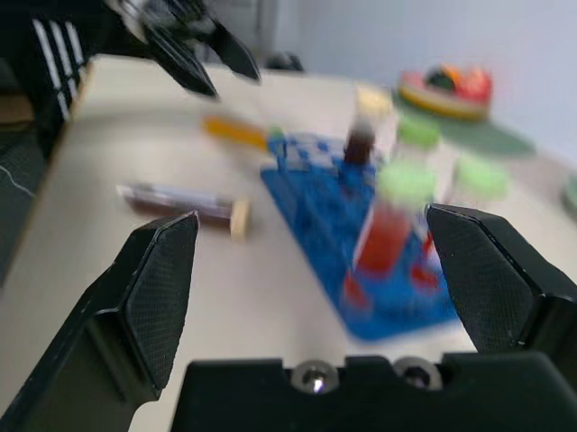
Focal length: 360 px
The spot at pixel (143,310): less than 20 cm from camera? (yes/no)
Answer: yes
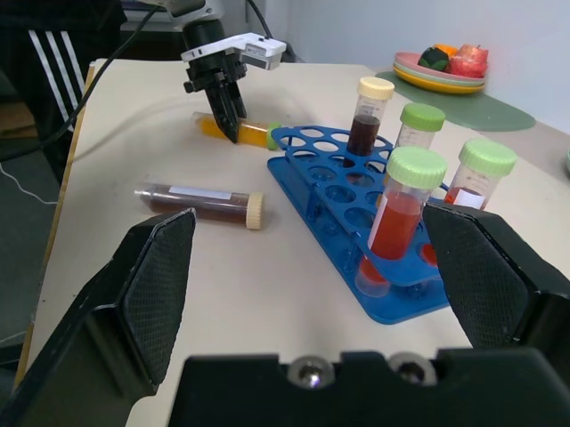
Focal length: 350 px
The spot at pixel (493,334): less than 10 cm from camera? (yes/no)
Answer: yes
